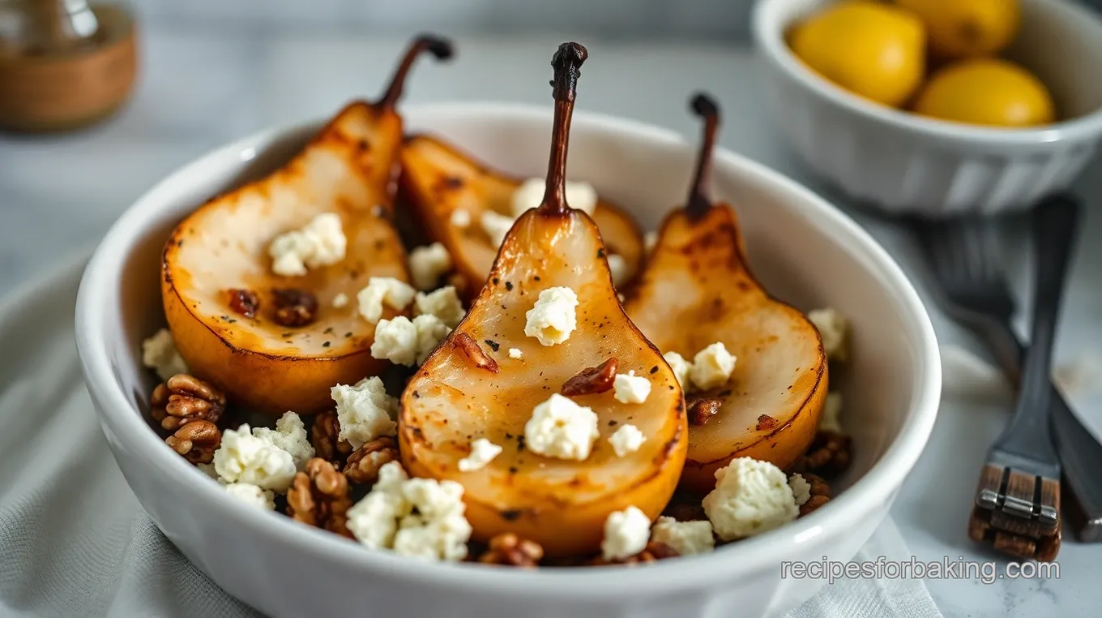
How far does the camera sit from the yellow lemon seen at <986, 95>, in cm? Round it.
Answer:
56 centimeters, roughly.
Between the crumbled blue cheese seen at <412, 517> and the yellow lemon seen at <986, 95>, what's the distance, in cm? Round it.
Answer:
It comes to 29 centimeters.
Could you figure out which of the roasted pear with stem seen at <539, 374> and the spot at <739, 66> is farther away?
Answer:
It's the spot at <739, 66>.
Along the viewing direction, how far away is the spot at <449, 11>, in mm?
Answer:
Somewhere near 719 millimeters.
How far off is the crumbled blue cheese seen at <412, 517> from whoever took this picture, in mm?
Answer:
The depth is 369 millimeters.
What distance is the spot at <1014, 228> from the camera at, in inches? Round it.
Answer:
I'd estimate 23 inches.
